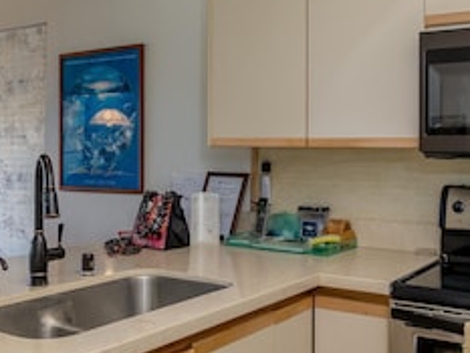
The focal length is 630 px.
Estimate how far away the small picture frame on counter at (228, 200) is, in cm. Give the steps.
Endpoints: (223, 171), (223, 238)
Actual size ≈ 29.4 cm
Size in pixels = 238 − 171 = 67 px
Depth = focal length × actual size / size in pixels = 630 × 29.4 / 67 = 276.4 cm
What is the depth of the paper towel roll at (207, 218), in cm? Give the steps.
Endpoints: (205, 191), (205, 245)
Actual size ≈ 22.4 cm
Size in pixels = 245 − 191 = 54 px
Depth = focal length × actual size / size in pixels = 630 × 22.4 / 54 = 261.3 cm
